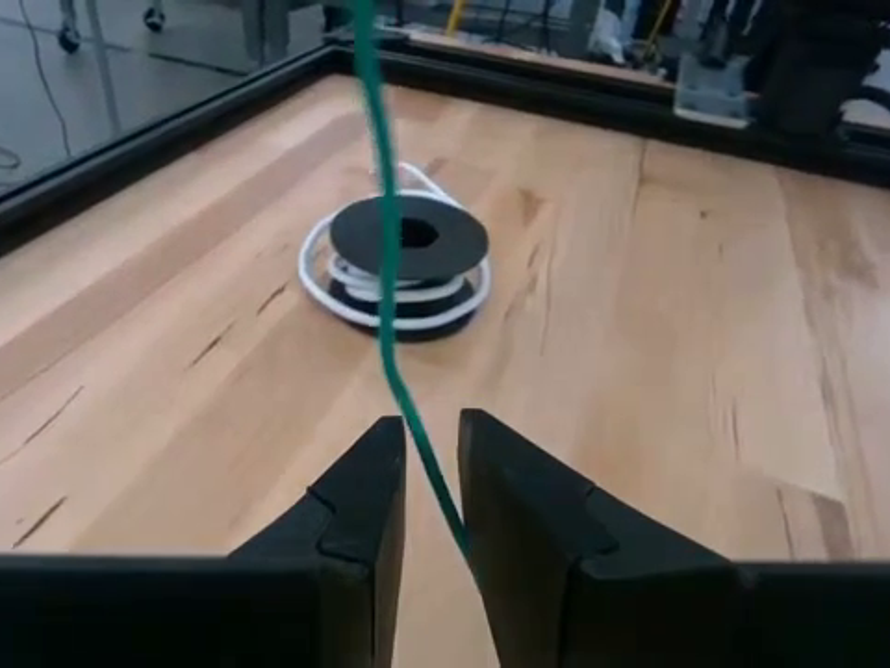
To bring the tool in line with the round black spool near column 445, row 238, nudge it right.
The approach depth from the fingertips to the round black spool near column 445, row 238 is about 157 mm.
